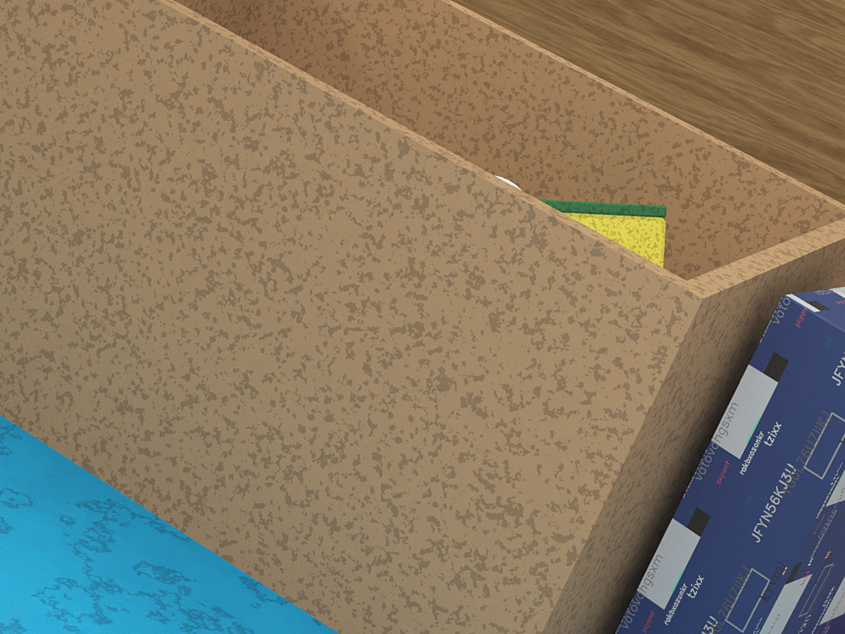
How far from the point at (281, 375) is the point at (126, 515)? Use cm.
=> 10.3 cm
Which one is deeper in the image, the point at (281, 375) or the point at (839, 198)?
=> the point at (839, 198)
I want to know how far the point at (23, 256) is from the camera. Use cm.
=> 102.8 cm
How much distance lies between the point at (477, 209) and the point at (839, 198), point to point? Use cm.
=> 364.0 cm
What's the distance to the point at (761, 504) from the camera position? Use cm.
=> 98.0 cm
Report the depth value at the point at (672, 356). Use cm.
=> 89.5 cm
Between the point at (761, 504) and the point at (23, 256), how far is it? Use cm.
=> 36.4 cm
